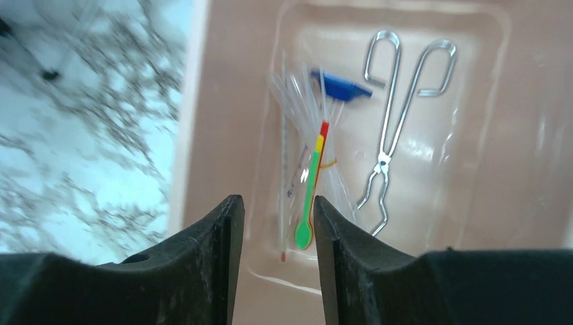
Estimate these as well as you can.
<question>How far in front of the tool tip does the blue cap sit along the approach axis, ignoring sideways offset?
(A) 77 mm
(B) 191 mm
(C) 301 mm
(D) 122 mm</question>
<answer>(D)</answer>
<question>How far apart sideways are the gripper tips and the blue cap, and in what direction?
(A) 51 mm to the left
(B) 51 mm to the right</question>
<answer>(B)</answer>
